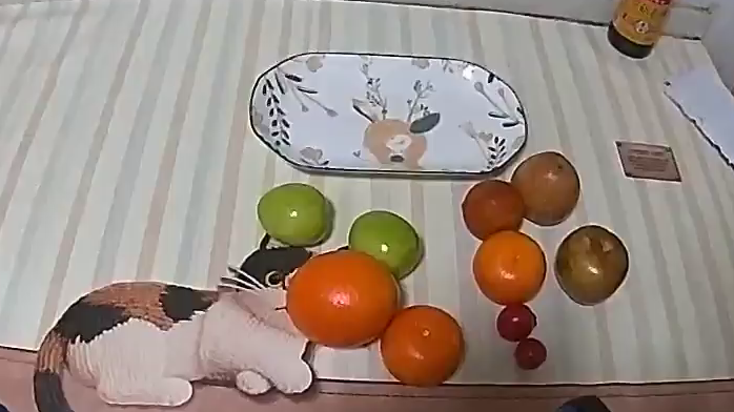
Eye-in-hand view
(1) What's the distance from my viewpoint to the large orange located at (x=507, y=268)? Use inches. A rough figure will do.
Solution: 20 inches
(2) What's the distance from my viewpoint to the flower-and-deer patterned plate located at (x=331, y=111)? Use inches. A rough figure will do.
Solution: 25 inches
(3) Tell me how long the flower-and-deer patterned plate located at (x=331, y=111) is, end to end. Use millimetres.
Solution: 277 millimetres
